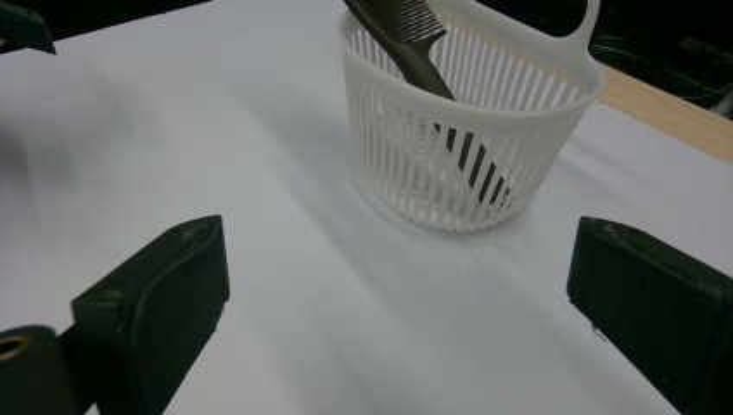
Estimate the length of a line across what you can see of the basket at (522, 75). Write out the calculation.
Actual size ≈ 12.4 cm
Edges: (349, 122), (589, 106)
Apparent size = √((589 − 349)² + (122 − 106)²) = 241 px
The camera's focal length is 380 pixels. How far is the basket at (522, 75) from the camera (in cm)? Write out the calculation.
Depth = focal length × actual size ÷ apparent size = 380 × 12.4 ÷ 241 = 19.6 cm
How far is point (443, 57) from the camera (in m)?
0.260
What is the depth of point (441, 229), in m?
0.226
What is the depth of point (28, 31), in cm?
23.6
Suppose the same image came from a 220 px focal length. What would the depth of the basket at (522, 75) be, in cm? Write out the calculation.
Depth = focal length × actual size ÷ apparent size = 220 × 12.4 ÷ 241 = 11.3 cm
